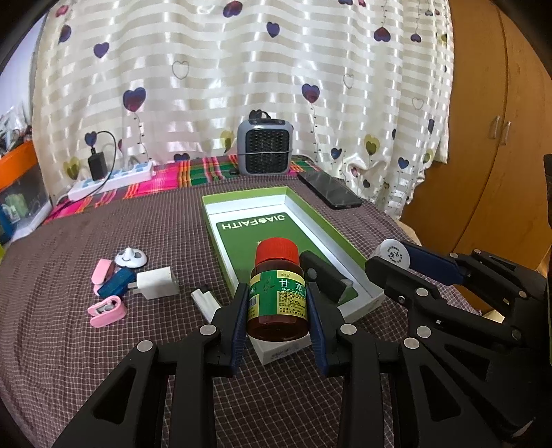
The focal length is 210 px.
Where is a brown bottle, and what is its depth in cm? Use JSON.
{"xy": [276, 316], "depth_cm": 8.6}
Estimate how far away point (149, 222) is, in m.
0.301
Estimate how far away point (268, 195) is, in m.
0.346
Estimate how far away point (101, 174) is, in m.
0.378
